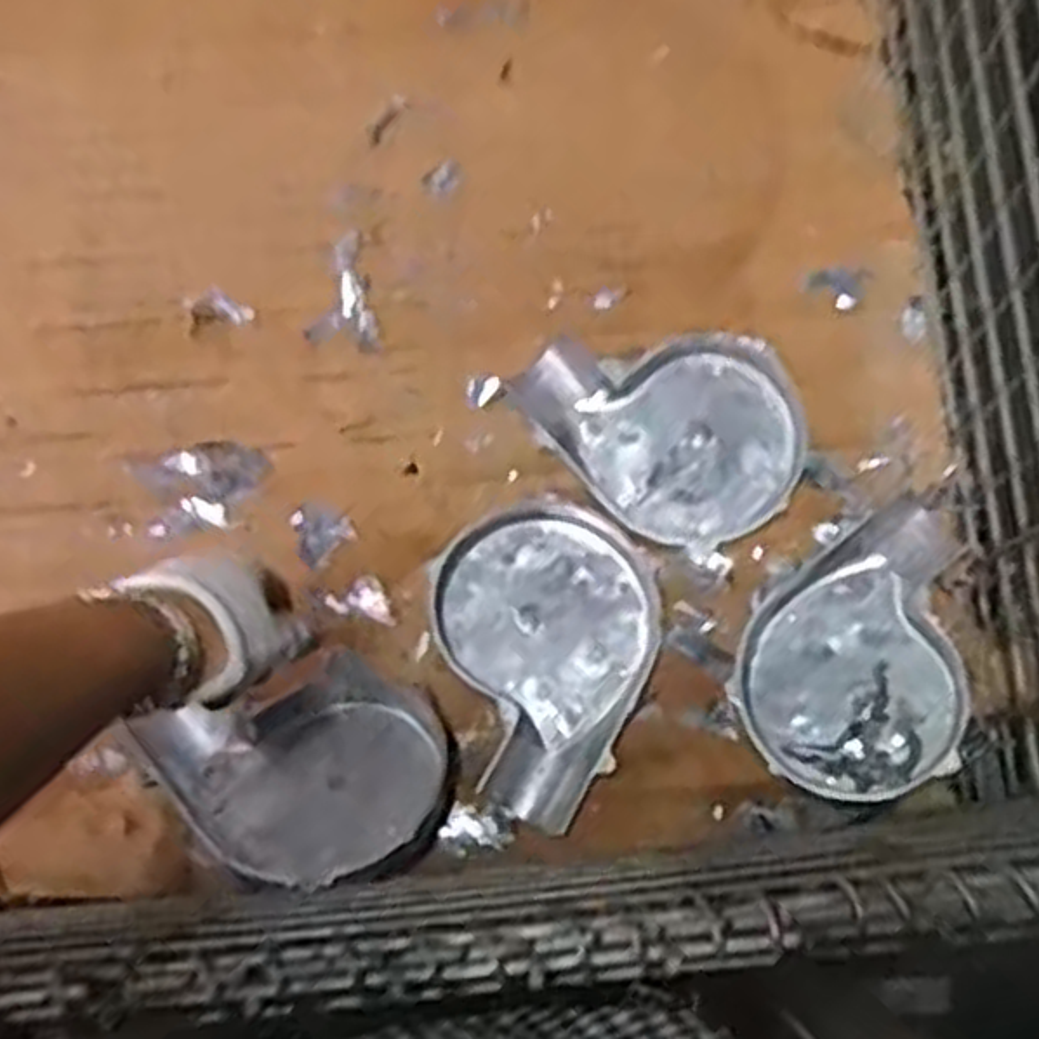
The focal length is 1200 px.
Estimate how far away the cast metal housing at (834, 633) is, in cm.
80.2
